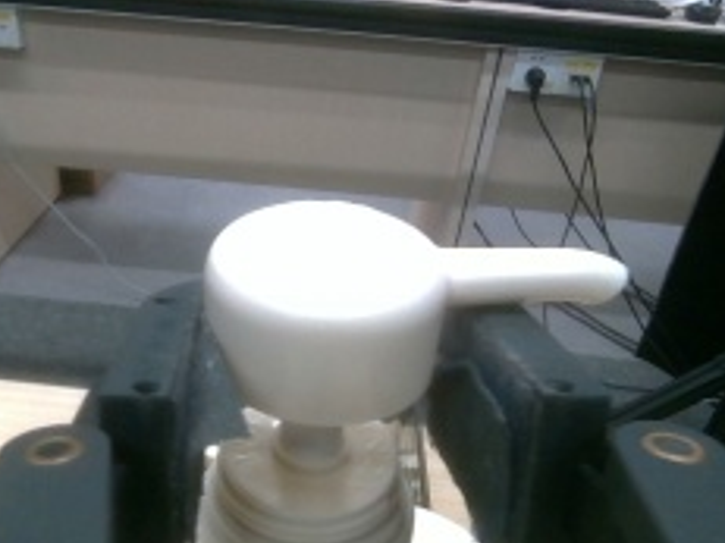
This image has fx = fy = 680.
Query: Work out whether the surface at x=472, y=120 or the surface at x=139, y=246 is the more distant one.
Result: the surface at x=139, y=246
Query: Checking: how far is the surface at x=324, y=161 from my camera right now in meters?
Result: approx. 1.52 m
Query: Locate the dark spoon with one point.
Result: not found
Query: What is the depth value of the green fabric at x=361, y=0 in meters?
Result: not in frame
